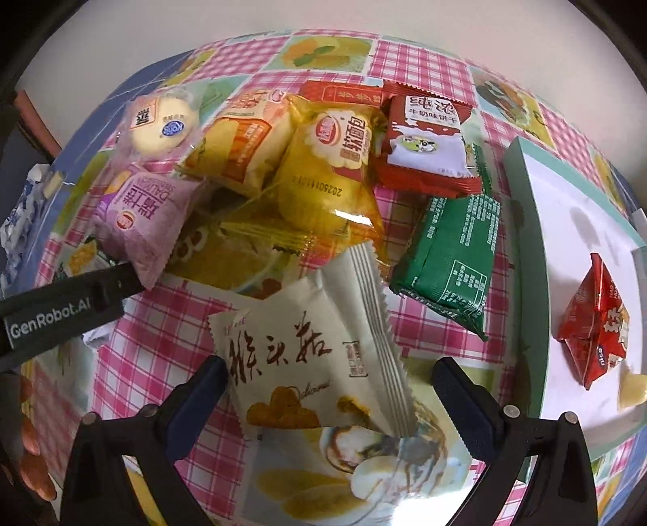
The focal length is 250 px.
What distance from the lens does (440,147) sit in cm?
9.3

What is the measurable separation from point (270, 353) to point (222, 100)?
9.52 inches

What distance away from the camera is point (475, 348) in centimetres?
11.3

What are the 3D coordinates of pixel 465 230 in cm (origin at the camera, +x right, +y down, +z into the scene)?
(6.6, -2.6, 10.5)

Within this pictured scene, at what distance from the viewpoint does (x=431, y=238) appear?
10.4 centimetres

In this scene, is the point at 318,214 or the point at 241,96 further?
the point at 241,96

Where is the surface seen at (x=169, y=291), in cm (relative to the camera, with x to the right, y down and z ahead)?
(-9.2, 0.4, 12.4)

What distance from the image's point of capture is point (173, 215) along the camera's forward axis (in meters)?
0.108

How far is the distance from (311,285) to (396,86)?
0.435ft

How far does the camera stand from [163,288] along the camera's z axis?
0.124 m

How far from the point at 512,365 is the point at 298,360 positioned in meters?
0.121

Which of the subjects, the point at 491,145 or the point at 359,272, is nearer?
the point at 359,272

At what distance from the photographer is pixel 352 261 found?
0.084 metres

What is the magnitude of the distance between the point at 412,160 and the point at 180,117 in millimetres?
175

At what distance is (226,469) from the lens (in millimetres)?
95

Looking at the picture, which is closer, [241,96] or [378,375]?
[378,375]

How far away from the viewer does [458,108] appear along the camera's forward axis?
0.109m
